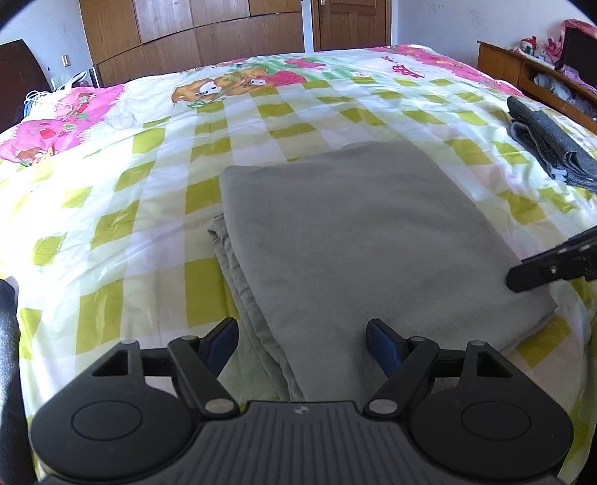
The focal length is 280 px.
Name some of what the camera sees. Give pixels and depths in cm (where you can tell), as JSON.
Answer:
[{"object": "checked bedspread", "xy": [156, 209], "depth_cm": 24.7}, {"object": "wooden shelf", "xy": [530, 74]}, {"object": "grey pants", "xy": [358, 239], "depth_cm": 17.5}, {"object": "folded dark grey garment", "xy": [541, 146]}]

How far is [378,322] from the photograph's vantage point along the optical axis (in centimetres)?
13.2

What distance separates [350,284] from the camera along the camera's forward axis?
155 mm

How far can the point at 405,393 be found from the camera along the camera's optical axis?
64mm

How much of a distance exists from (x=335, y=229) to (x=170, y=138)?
357 mm

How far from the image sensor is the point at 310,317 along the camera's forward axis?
0.14 meters

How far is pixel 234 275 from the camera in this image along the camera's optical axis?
0.597 ft

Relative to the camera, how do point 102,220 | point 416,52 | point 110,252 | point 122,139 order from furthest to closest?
point 416,52, point 122,139, point 102,220, point 110,252

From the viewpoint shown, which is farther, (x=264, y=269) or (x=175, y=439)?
(x=264, y=269)

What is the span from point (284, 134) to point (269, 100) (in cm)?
17.2

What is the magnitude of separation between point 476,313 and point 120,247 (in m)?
0.29

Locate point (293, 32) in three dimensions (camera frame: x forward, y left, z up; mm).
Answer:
(1647, 51, 1766)

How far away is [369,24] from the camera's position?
2.05m

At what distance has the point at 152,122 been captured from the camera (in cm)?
44.7

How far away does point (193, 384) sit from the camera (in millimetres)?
67

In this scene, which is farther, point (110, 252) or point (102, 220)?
point (102, 220)

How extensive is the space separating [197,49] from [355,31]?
1608 mm

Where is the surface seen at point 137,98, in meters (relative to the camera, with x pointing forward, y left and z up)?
(0.671, 0.522, 0.514)
